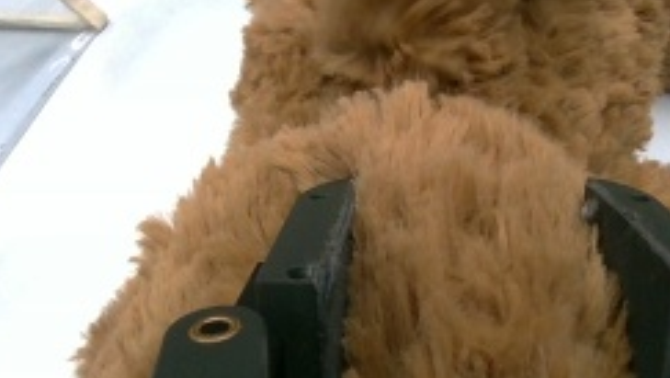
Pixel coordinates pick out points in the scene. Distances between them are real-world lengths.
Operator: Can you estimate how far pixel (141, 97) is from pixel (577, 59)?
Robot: 208 millimeters
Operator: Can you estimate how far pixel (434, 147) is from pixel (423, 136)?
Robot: 8 millimeters
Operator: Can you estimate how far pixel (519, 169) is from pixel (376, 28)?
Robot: 72 millimeters
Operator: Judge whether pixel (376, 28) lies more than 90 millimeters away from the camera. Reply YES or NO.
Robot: YES
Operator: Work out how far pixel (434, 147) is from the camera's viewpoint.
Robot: 122 millimeters
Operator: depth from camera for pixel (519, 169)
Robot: 112 millimeters
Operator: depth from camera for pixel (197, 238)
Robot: 121 millimeters
